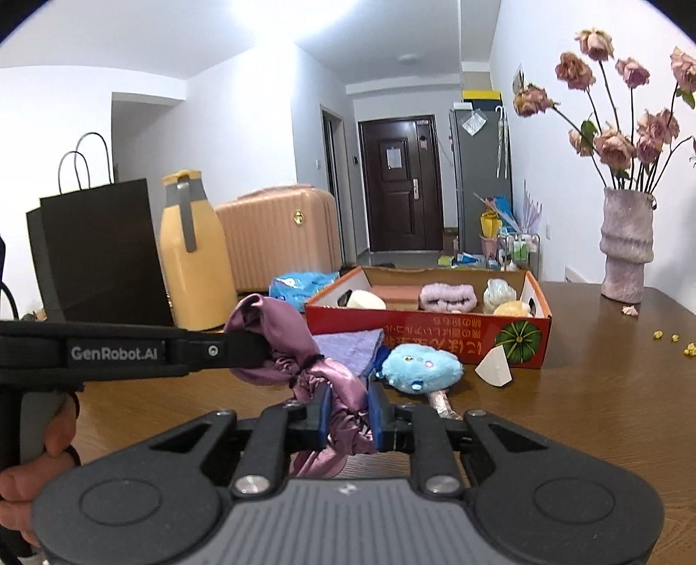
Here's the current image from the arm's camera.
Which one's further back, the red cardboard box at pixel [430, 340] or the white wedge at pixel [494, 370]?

red cardboard box

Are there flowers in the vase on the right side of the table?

Yes, there are pinkish flowers in the vase.

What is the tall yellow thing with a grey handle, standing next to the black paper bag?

A jug or thermos flask

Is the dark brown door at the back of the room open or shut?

The dark brown door is shut.

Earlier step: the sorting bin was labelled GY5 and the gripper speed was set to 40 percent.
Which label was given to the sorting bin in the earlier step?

The sorting bin was labelled GY5.

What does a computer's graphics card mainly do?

It mainly processes and produces the images shown on the screen.

